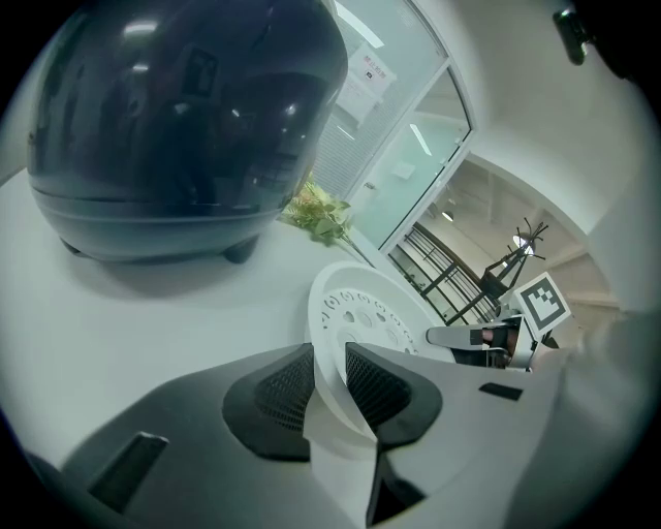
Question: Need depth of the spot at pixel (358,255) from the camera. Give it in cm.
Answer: 35.9 centimetres

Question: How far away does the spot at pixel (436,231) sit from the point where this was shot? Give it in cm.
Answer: 445.0 centimetres

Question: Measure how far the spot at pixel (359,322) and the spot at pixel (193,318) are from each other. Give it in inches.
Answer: 6.4 inches

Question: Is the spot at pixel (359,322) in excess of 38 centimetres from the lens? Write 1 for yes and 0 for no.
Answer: 0

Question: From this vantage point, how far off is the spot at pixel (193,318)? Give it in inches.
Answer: 3.8 inches

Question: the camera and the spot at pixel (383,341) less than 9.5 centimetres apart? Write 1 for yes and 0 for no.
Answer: 0

